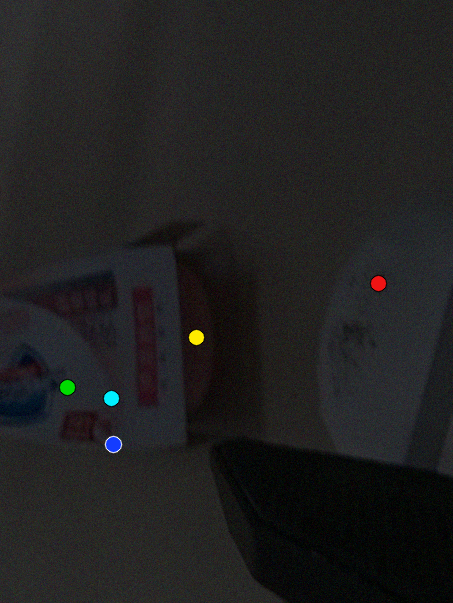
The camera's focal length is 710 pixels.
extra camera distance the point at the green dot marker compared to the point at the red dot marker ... 0.07 metres
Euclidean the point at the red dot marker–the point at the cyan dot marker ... 0.10 metres
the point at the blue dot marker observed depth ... 0.21 metres
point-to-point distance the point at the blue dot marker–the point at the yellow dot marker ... 0.04 metres
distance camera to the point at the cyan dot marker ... 0.21 metres
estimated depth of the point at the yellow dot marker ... 0.21 metres
